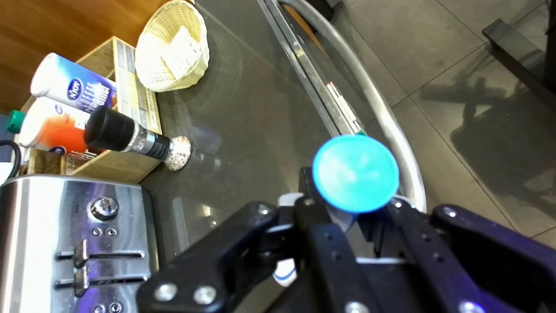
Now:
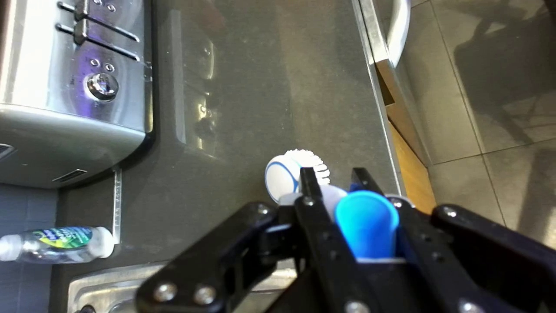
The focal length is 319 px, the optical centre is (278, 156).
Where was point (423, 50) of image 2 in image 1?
[419, 143]
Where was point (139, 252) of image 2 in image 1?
out of view
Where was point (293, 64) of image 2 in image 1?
hidden
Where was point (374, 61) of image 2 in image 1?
hidden
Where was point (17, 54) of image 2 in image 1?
out of view
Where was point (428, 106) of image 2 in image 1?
[445, 197]
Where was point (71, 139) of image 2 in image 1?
out of view
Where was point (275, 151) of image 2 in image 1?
out of view
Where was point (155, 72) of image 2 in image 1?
hidden
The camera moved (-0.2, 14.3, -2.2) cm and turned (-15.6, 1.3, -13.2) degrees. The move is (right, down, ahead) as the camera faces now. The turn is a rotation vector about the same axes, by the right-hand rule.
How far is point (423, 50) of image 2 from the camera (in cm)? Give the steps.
Same point in image 1: (419, 143)
Lens distortion: small
With the camera's turn undone = (419, 143) rotated by (15.6, -1.3, 13.2) degrees = (425, 88)
Shift in y = 88 − 50 = 38 px
Pixels from centre = 88 − 156 = -68 px
Depth = (focal length × move down − pixels from centre × move ahead) ÷ shift = (319 × 14.3 − (-68) × (-2.2)) ÷ 38 = (4561.7 − 149.6) ÷ 38 = 4412.1 ÷ 38 = 116.1 cm
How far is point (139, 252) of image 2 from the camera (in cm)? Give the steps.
Same point in image 1: out of view, so can't triangulate
Depth by eye ≈ 46.1 cm
